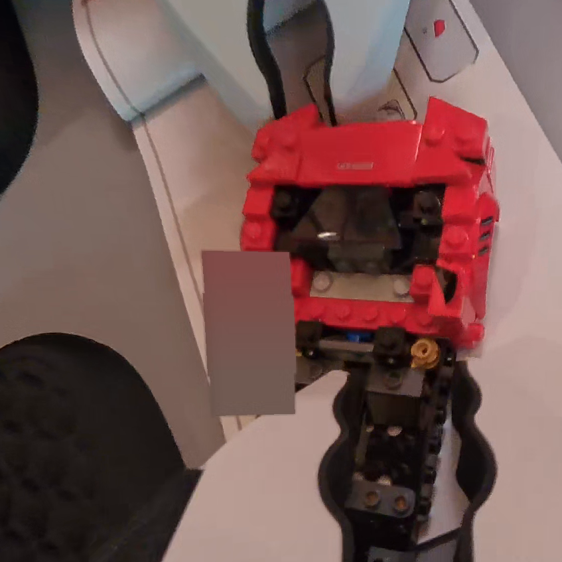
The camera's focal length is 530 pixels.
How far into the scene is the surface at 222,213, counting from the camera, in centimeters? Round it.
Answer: It's about 21 cm away.
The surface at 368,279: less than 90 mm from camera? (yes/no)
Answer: No
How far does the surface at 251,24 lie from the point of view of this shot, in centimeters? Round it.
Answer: Close to 16 cm.
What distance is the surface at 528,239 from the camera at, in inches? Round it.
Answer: The surface at 528,239 sits about 6 in away.
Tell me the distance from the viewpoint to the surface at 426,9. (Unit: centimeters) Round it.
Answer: That's 20 cm.
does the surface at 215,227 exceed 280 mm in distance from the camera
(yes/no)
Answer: No
